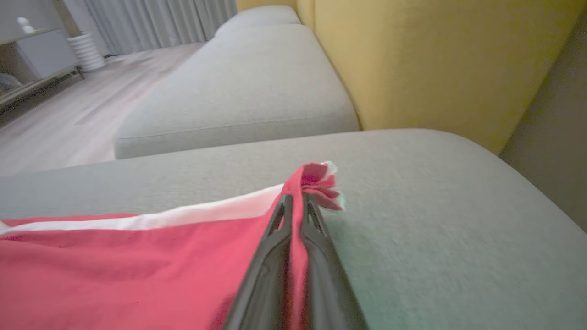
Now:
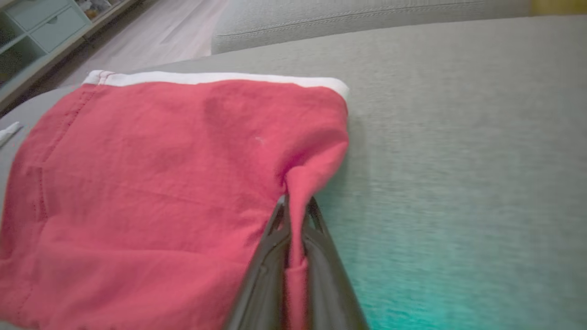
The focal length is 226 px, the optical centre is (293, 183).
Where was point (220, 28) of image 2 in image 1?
[122, 131]
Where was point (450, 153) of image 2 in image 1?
hidden
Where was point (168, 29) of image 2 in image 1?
[85, 110]
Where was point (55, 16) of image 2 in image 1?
out of view
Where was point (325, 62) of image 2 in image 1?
[182, 180]
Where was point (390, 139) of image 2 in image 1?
hidden
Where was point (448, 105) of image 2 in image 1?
hidden
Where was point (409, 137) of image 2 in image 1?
hidden
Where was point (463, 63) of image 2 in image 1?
[268, 182]
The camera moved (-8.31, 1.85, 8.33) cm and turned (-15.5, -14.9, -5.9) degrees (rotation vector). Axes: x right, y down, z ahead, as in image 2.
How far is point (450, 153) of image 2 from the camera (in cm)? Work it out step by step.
Match in image 1: hidden, so can't triangulate
Depth ≈ 11.9 cm
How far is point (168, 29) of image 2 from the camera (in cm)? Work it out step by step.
Match in image 1: (85, 110)
Lens distortion: too large to triangulate
Depth ≈ 159.9 cm
